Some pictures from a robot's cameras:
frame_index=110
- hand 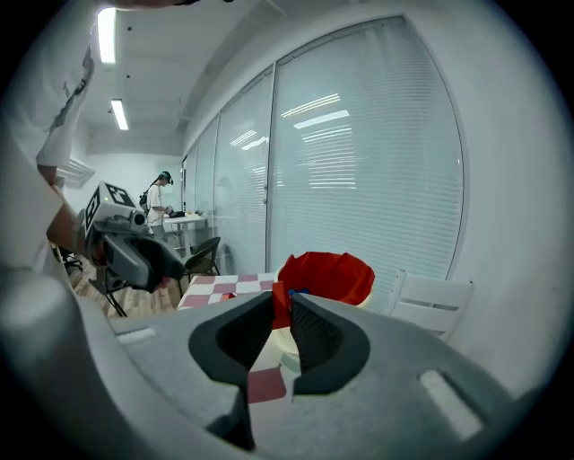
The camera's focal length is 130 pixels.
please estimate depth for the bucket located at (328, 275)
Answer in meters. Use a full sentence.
The photo places the bucket located at (328, 275) at a depth of 0.31 meters.
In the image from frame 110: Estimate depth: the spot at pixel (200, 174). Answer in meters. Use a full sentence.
The estimated depth of the spot at pixel (200, 174) from the camera is 2.10 meters.
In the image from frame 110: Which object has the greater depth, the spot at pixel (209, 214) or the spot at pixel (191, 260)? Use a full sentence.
Between the spot at pixel (209, 214) and the spot at pixel (191, 260), the object deeper in the scene is the spot at pixel (209, 214).
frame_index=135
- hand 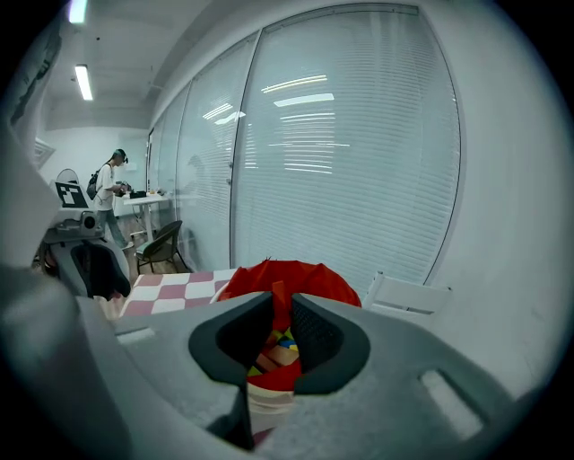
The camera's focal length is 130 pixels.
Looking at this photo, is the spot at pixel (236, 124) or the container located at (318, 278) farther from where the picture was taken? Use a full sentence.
In this photo, of the spot at pixel (236, 124) and the container located at (318, 278), the more distant one is the spot at pixel (236, 124).
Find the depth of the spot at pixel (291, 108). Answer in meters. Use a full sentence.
The camera sees the spot at pixel (291, 108) at a depth of 0.55 meters.
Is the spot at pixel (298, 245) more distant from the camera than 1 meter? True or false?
False.
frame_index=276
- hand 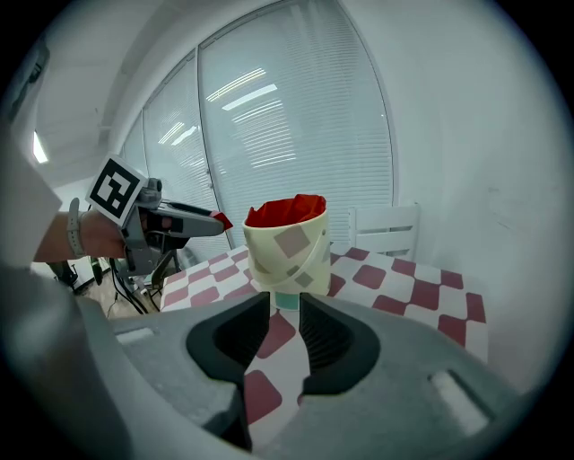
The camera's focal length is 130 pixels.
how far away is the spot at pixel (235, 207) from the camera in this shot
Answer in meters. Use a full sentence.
From the look of it, the spot at pixel (235, 207) is 0.92 meters from the camera.
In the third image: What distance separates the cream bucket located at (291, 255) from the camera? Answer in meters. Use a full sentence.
In camera coordinates, the cream bucket located at (291, 255) has a depth of 0.21 meters.
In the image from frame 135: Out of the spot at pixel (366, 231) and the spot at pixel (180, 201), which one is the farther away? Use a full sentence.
Of the two, the spot at pixel (366, 231) and the spot at pixel (180, 201), the farther is the spot at pixel (180, 201).
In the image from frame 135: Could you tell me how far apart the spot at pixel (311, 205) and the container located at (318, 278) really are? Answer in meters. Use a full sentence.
The real-world distance between the spot at pixel (311, 205) and the container located at (318, 278) is approximately 0.44 meters.
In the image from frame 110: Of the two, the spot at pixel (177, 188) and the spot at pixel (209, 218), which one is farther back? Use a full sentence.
Of the pair the spot at pixel (177, 188) and the spot at pixel (209, 218), the one farther out is the spot at pixel (177, 188).
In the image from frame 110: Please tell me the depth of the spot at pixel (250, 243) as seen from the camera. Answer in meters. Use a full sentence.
The camera sees the spot at pixel (250, 243) at a depth of 1.23 meters.
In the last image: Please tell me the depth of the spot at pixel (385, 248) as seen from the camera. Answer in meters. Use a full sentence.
Measured from the camera, the spot at pixel (385, 248) is 0.60 meters away.
